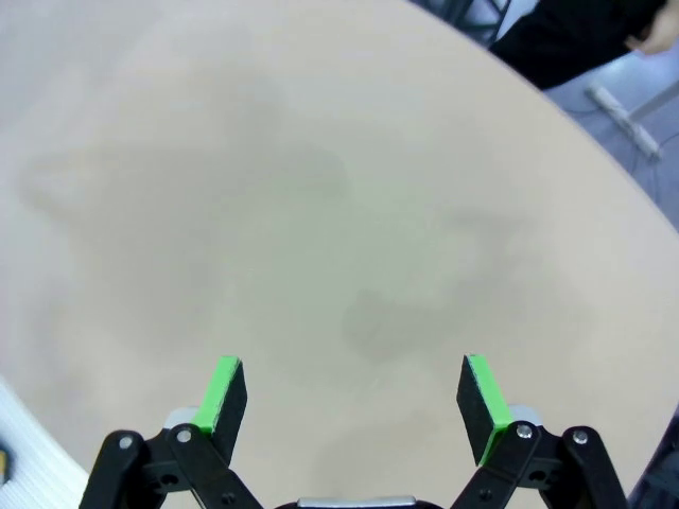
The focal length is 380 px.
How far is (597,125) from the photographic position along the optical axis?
4.421 feet

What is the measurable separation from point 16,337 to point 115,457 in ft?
1.097

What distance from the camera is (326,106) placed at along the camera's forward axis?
329mm

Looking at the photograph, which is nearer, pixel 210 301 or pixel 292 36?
pixel 210 301

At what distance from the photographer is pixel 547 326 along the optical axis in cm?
31.6

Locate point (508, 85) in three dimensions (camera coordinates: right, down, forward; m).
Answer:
(0.175, -0.184, 0.347)

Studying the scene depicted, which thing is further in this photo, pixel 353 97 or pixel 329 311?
pixel 353 97

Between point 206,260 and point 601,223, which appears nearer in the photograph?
point 206,260

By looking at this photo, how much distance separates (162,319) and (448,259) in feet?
0.810

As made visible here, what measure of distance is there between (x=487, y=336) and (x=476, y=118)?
8.05 inches

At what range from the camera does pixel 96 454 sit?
0.279 metres

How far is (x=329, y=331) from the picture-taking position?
30.5 centimetres

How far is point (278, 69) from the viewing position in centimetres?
33.2

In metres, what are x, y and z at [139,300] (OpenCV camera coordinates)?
(-0.173, 0.034, 0.299)

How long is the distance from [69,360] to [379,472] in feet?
0.979

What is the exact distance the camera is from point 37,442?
0.287 m

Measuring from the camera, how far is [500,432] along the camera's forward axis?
0.343 ft

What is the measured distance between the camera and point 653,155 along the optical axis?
4.393ft

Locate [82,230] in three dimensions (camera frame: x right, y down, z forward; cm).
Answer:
(-24.2, -2.9, 30.3)

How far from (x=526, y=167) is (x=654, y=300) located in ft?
0.714

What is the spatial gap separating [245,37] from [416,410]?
38.6cm
